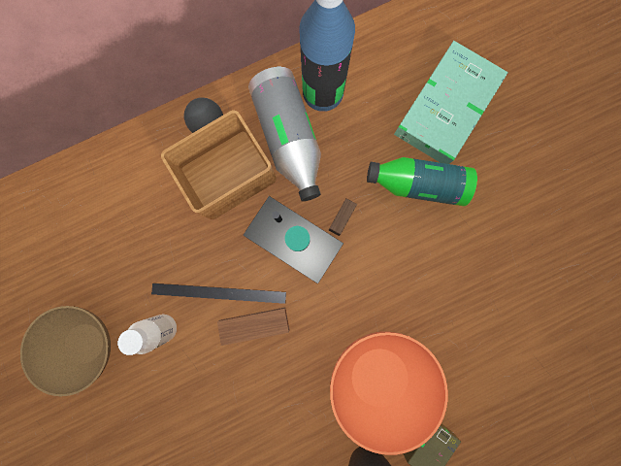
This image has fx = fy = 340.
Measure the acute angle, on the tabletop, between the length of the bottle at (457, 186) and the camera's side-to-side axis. Roughly 9 deg
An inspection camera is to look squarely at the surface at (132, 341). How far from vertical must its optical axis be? Roughly 0 deg
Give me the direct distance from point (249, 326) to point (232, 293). Roughly 0.055 m
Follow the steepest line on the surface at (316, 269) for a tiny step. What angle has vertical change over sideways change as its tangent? Roughly 0 deg
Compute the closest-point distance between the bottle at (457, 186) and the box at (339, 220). Roughly 0.036 m
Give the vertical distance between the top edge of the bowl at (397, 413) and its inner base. Roughly 0.058 m
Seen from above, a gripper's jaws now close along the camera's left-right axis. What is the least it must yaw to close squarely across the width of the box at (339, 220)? Roughly 31 deg
